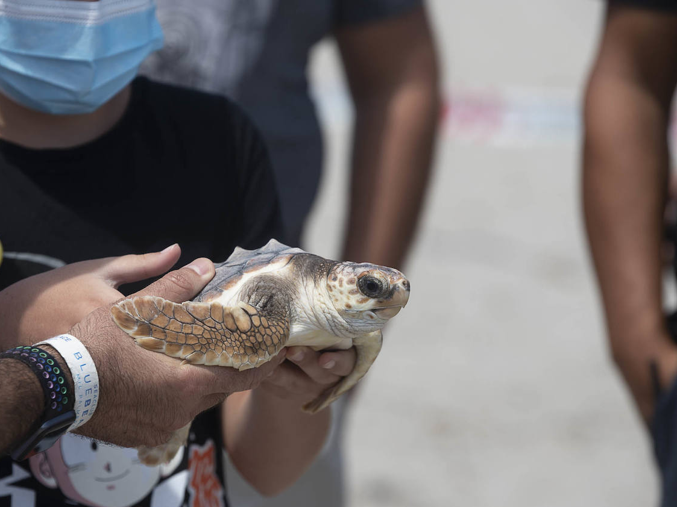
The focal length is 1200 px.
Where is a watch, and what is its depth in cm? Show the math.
Pixel: (53, 400)
Endpoints: (42, 349), (47, 448)
Span in pixels = sqrt((47 - 42)^2 + (448 - 349)^2) = 99 px
Real span: about 6.5 cm
Distance = focal length * real span / span in pixels = 1200 * 6.5 / 99 = 78.8 cm
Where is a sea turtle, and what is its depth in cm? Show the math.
Pixel: (270, 317)
Endpoints: (136, 339), (409, 289)
Span in pixels = sqrt((409 - 136)^2 + (339 - 289)^2) = 278 px
Real span: about 21.3 cm
Distance = focal length * real span / span in pixels = 1200 * 21.3 / 278 = 91.9 cm
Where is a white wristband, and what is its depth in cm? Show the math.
Pixel: (79, 376)
Endpoints: (66, 333), (90, 418)
Span in pixels = sqrt((90 - 66)^2 + (418 - 333)^2) = 88 px
Real span: about 5.8 cm
Distance = focal length * real span / span in pixels = 1200 * 5.8 / 88 = 79.1 cm
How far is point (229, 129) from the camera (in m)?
1.085
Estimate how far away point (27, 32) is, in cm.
98.7
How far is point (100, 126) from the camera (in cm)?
104.1
